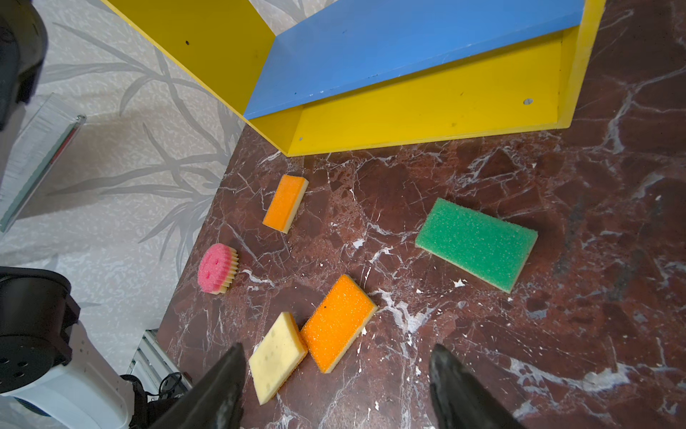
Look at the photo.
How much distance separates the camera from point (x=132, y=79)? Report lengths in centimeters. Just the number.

62.6

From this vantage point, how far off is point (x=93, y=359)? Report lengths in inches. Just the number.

12.1

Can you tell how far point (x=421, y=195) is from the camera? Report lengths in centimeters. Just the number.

37.1

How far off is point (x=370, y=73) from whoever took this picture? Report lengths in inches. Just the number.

12.4

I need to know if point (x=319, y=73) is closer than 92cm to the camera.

yes

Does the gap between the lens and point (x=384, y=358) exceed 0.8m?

no

